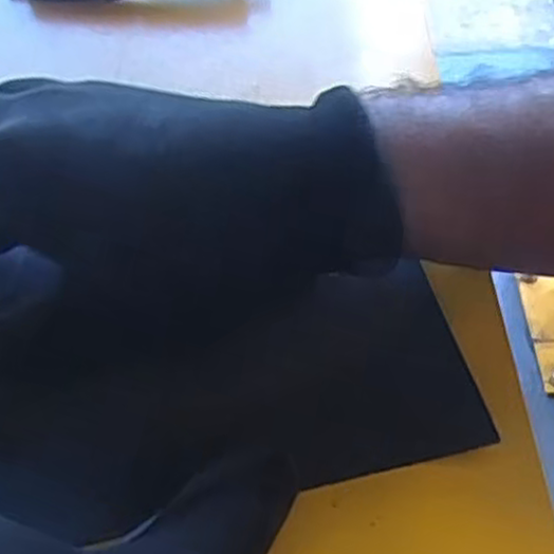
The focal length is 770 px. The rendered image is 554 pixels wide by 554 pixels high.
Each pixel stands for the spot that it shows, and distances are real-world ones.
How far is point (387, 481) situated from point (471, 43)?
2596 mm

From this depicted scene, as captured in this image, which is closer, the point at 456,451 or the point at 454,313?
the point at 456,451

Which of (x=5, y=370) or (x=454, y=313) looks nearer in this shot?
(x=5, y=370)

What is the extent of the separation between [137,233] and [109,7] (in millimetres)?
239

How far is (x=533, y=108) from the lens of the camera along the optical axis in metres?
0.226

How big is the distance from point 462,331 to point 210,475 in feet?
0.322

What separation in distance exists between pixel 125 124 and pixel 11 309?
0.064m

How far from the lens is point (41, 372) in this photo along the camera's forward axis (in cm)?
22.6

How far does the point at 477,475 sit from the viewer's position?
0.726 feet

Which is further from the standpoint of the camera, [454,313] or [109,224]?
[454,313]

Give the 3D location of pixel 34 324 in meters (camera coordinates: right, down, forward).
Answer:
(-0.071, 0.014, 0.229)

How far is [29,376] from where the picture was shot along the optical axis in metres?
0.225

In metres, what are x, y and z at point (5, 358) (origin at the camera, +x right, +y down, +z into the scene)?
(-0.078, 0.024, 0.225)

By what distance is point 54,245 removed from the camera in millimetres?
226

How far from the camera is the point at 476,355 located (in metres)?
0.243

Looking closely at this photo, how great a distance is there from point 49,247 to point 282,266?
68 mm

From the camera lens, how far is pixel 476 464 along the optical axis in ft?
0.729

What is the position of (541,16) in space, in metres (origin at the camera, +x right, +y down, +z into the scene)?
(0.920, -0.905, 2.633)

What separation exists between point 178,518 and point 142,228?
0.084 meters

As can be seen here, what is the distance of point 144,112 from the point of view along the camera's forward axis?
8.92 inches

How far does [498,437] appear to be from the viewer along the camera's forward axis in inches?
8.89
